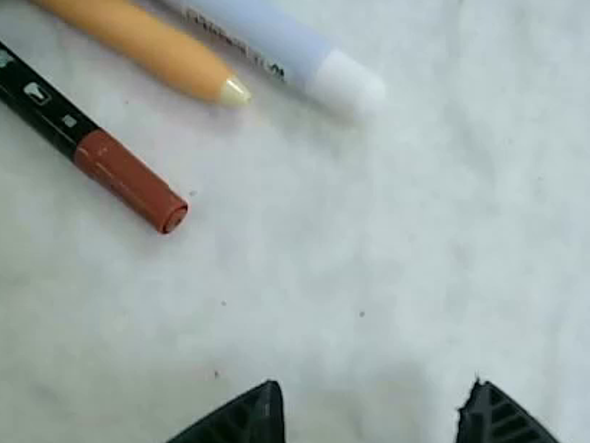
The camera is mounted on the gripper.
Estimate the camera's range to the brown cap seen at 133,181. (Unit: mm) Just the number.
154
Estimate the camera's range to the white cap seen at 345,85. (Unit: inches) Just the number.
6
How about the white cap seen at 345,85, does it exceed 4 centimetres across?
nope
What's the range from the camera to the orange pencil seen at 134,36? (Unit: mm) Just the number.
163
